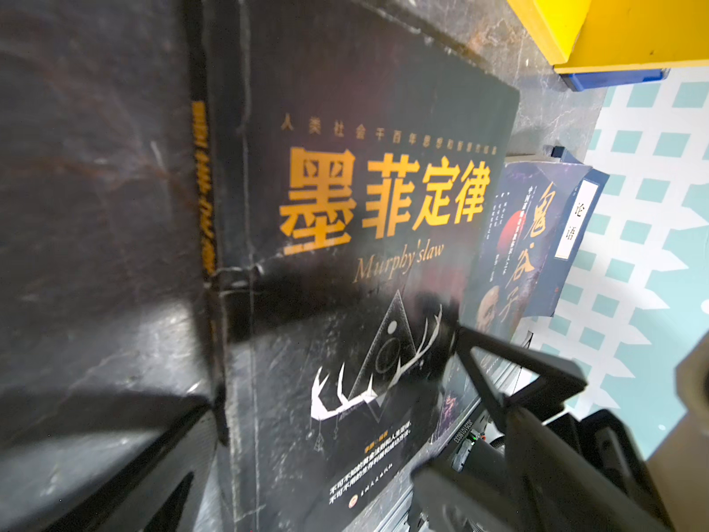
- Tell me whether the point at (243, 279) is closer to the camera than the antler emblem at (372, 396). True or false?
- true
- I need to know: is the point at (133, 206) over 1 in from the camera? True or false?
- true
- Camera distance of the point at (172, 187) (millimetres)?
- 71 mm
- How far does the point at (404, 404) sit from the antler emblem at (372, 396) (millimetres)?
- 41 mm
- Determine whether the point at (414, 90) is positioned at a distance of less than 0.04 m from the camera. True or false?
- false
